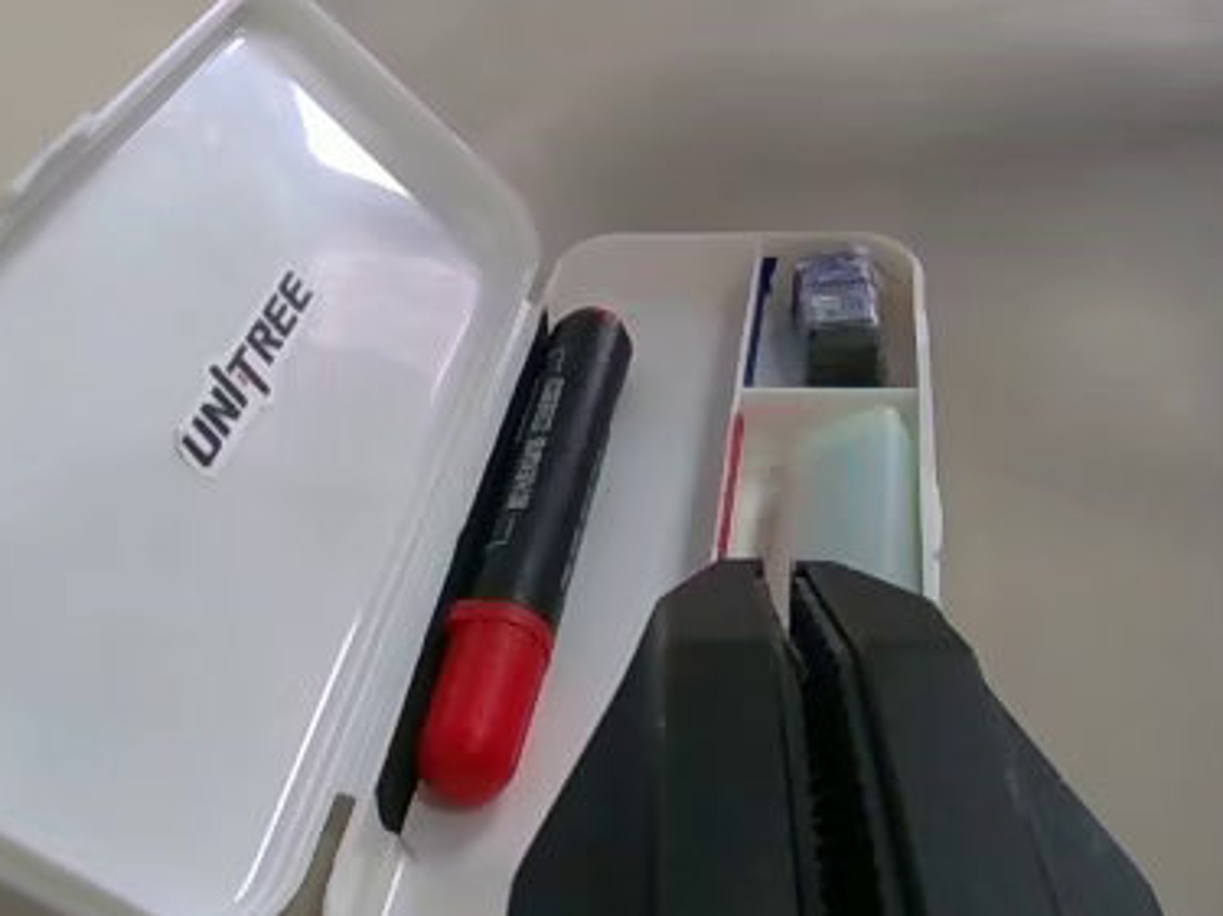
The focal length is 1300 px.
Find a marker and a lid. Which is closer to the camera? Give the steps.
Marker: pixel (500, 624), depth ~ 21.2 cm
Lid: pixel (73, 581), depth ~ 18.2 cm
Compare the depths: 18.2 < 21.2
Closer: lid
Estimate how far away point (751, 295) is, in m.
0.292
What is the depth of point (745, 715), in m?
0.074
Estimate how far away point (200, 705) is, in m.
0.187
